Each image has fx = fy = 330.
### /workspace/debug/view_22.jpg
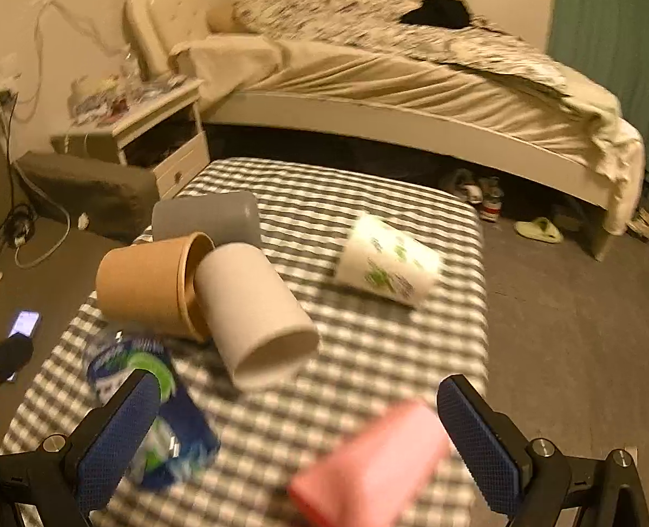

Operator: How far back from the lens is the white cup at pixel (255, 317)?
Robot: ~20.7 cm
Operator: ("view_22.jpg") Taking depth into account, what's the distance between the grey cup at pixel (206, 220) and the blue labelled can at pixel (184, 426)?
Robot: ~18.1 cm
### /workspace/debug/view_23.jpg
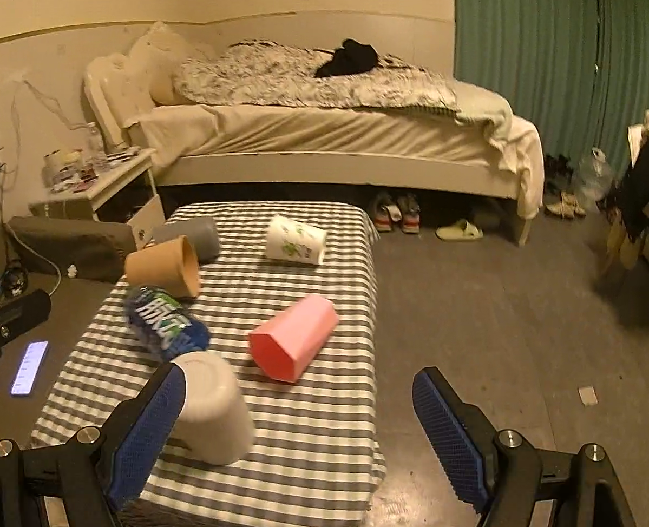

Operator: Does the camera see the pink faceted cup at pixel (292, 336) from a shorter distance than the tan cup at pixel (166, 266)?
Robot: yes
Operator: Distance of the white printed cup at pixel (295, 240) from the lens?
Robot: ~47.0 cm
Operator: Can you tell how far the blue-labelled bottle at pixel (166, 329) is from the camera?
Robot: ~31.2 cm
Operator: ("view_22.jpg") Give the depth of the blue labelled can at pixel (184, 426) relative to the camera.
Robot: ~16.7 cm
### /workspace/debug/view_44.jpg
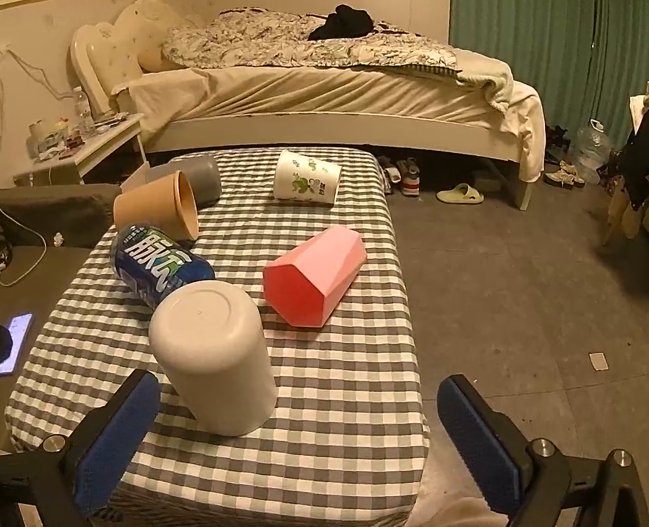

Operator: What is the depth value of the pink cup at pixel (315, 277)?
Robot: ~25.6 cm
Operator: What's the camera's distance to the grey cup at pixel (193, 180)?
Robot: ~41.0 cm
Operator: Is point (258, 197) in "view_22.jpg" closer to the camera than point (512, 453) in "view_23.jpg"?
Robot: no
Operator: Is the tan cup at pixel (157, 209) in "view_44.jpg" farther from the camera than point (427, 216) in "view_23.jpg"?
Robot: no
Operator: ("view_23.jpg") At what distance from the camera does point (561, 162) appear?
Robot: ~239.0 cm
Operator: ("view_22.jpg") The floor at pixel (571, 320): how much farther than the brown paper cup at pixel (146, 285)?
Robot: ~67.5 cm
